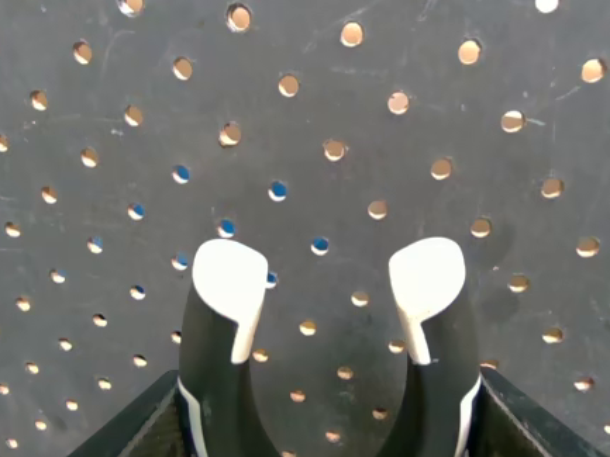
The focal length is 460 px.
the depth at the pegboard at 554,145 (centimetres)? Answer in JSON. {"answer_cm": 10.3}
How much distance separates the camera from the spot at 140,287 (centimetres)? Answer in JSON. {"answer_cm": 13.8}
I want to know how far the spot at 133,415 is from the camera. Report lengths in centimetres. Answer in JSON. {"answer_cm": 7.9}
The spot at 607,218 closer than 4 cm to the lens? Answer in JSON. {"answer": false}
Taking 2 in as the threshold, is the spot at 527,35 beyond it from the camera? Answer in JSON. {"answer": true}
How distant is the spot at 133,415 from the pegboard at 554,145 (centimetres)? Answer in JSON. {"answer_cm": 10.4}
